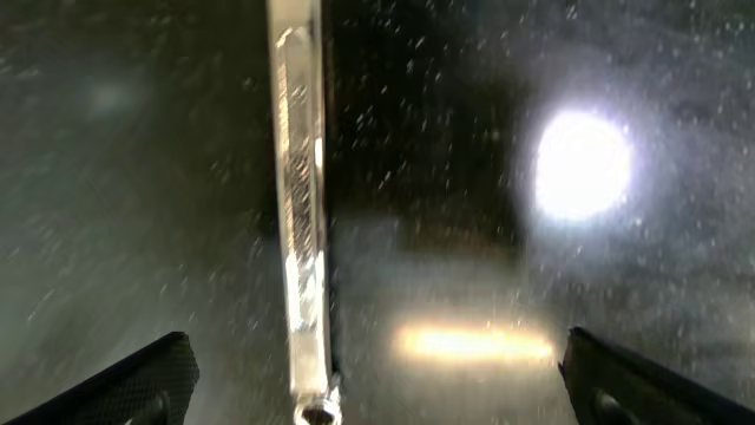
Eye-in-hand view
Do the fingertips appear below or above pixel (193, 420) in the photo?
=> Above.
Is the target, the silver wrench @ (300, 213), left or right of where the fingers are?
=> Left.
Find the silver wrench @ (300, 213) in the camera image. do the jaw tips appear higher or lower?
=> Lower.
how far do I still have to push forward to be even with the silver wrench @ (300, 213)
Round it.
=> 3 centimetres.
